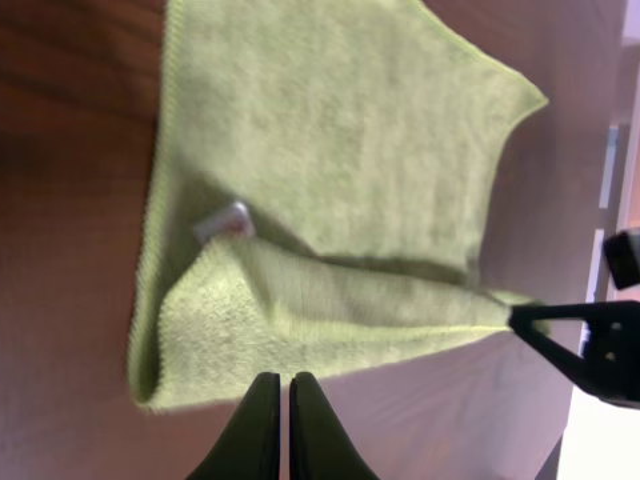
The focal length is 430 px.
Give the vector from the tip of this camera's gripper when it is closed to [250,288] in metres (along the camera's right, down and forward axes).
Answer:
(-0.017, -0.016, 0.068)

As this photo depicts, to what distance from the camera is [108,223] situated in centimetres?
13.4

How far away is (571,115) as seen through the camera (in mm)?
584

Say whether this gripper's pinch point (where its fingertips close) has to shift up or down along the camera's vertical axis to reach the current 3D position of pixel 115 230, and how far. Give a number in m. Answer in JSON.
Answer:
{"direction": "up", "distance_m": 0.037}

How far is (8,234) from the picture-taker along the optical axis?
0.113 metres

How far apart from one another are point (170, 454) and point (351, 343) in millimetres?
102

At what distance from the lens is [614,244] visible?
350 millimetres

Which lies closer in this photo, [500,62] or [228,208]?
[228,208]

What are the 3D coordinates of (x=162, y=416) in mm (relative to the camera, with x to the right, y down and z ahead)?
(-60, 67, 159)

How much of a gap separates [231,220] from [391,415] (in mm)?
205

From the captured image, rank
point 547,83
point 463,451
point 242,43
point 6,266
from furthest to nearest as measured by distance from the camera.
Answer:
point 547,83
point 463,451
point 242,43
point 6,266

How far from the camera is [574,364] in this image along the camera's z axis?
0.311 meters

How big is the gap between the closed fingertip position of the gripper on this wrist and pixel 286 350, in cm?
9.4

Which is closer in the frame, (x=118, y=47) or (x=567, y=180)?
(x=118, y=47)

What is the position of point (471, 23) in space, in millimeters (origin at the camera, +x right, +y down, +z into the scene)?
(109, -157, 322)

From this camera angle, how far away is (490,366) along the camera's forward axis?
1.489 feet

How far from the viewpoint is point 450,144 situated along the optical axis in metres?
0.309

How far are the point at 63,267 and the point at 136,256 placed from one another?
0.080ft

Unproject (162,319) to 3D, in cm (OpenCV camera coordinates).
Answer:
(-5.4, 2.7, 14.4)

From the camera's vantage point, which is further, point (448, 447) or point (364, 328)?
point (448, 447)

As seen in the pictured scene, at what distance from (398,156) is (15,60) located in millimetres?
198

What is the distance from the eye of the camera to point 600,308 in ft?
1.042

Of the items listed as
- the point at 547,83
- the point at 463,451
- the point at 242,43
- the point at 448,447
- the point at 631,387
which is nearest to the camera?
the point at 242,43

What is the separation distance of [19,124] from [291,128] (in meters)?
0.107

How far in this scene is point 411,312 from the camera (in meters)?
0.265

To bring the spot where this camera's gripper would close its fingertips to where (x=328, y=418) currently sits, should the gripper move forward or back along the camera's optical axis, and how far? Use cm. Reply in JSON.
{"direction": "back", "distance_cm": 2.3}

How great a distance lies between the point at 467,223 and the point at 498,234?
0.292 ft
